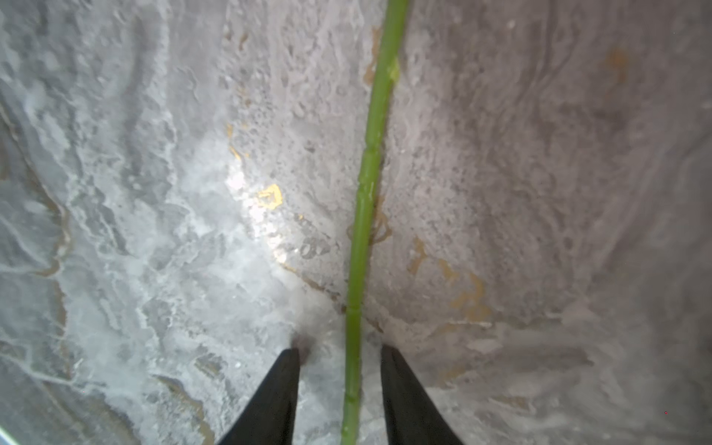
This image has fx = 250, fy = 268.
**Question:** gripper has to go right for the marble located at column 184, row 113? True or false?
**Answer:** False

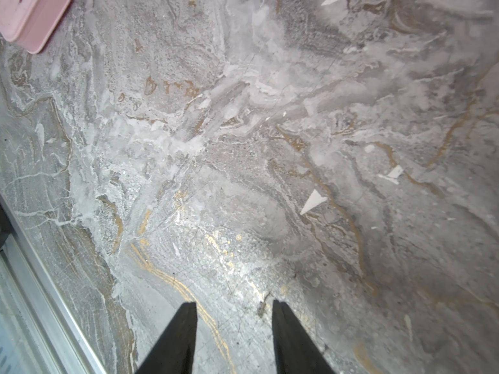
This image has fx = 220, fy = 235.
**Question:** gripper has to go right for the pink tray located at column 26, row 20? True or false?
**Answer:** False

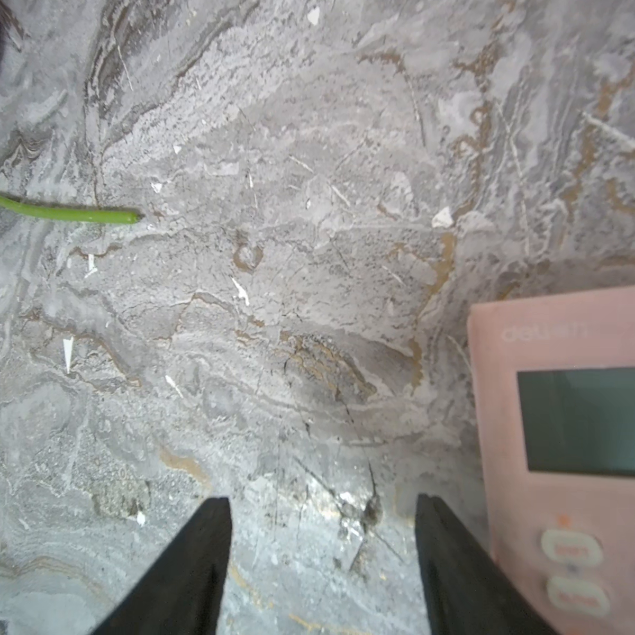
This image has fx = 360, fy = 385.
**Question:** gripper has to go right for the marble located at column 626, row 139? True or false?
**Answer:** True

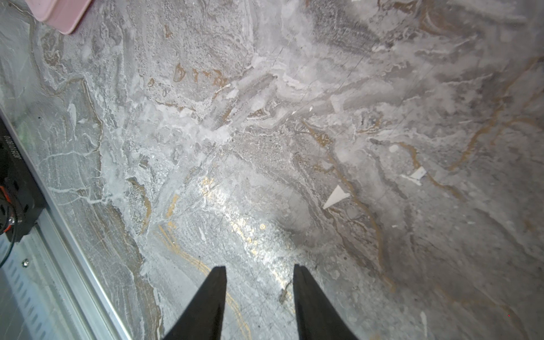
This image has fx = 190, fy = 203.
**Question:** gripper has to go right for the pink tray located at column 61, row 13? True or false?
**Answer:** False

